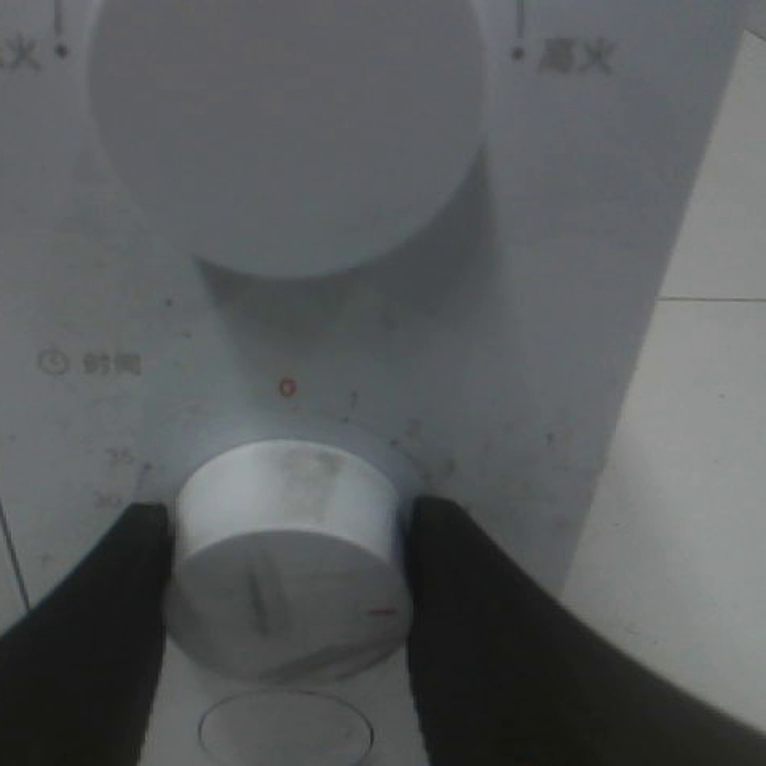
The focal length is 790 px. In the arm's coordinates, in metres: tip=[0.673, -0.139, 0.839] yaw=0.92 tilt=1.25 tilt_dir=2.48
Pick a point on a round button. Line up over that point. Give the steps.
Round button: pixel (289, 136)
Spot straight below the gripper: (285, 559)
Error right in the picture ≈ -0.003 m
Error up in the picture ≈ -0.004 m
Picture right, in the arm's axes = (cos(yaw), sin(yaw)) = (cos(0.92), sin(0.92)) = (0.606, 0.796)
Picture up, in the arm's axes = (-sin(yaw), cos(yaw)) = (-0.796, 0.606)
Move = error right × picture right + error up × picture up = -0.003 × (0.606, 0.796) + (-0.004) × (-0.796, 0.606) = (0.001, -0.005) m
Target = tip + move = (0.673, -0.139) + (0.001, -0.005) = (0.674, -0.144) m
Distance to move = √(0.001² + (-0.005)²) = 0.005 m
Already lined up (within 0.02 m)? 0.005 < 0.02, so yes
